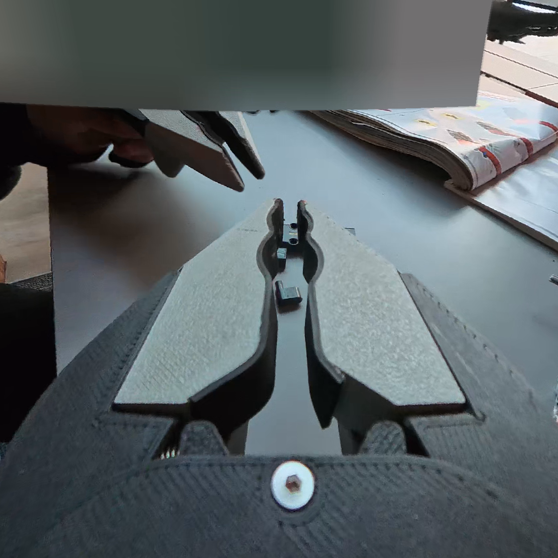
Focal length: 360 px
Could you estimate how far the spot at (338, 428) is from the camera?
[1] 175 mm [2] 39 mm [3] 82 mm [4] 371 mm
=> 1
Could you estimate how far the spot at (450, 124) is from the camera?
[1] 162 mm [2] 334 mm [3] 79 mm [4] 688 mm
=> 2
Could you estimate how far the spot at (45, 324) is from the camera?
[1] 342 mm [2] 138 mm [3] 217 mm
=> 1
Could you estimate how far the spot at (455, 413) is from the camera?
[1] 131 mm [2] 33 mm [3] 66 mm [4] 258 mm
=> 3
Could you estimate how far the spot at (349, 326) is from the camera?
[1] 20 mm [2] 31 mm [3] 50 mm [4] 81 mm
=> 4
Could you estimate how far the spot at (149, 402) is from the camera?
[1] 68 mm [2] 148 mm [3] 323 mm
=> 1
